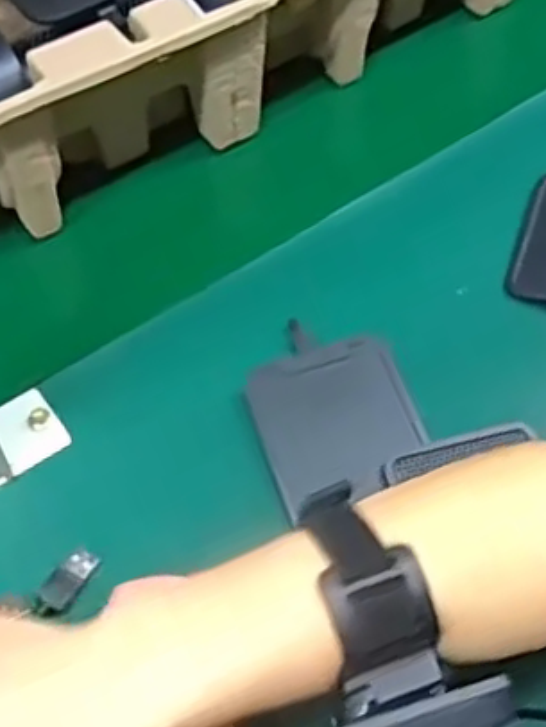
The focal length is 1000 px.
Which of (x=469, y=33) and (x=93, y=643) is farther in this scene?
(x=469, y=33)

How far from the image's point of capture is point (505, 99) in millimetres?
749

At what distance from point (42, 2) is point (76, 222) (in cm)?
13.4

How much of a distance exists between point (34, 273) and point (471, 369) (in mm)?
267

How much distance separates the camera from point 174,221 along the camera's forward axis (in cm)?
64.0

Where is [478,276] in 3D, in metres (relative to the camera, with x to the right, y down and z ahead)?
(0.118, -0.050, 0.565)

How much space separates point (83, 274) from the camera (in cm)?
62.3

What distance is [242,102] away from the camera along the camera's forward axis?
59.9 centimetres

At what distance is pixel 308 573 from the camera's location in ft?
1.106

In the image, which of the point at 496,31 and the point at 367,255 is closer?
the point at 367,255

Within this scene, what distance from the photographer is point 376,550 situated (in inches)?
13.41

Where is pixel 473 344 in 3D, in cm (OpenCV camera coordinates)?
(11.2, -1.0, 55.0)

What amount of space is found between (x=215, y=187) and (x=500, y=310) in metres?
0.206

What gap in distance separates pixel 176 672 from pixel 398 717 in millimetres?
80

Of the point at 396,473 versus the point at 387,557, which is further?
the point at 396,473

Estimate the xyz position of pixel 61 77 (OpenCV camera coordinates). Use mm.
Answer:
(-108, -146, 511)

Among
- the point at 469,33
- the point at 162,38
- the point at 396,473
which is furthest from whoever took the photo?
the point at 469,33

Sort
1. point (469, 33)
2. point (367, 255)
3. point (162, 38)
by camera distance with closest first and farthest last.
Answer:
point (162, 38) → point (367, 255) → point (469, 33)

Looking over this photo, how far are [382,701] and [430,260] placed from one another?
0.983ft

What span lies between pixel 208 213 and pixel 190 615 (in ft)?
1.207

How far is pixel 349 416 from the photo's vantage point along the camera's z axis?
493 mm

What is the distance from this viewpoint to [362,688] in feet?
1.129

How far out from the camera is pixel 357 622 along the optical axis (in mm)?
330
